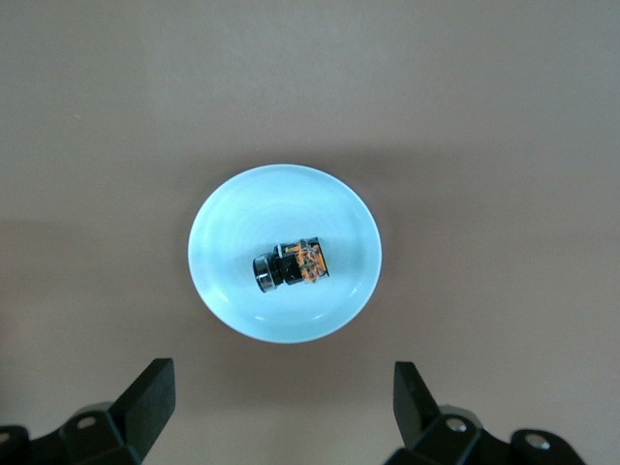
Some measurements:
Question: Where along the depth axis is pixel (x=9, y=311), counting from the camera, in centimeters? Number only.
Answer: 38.9

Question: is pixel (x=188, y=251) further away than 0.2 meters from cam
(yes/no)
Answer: yes

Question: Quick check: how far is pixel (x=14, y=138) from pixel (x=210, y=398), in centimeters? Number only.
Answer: 32.9

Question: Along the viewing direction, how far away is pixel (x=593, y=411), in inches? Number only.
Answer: 17.6

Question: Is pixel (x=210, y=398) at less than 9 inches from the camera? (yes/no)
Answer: no

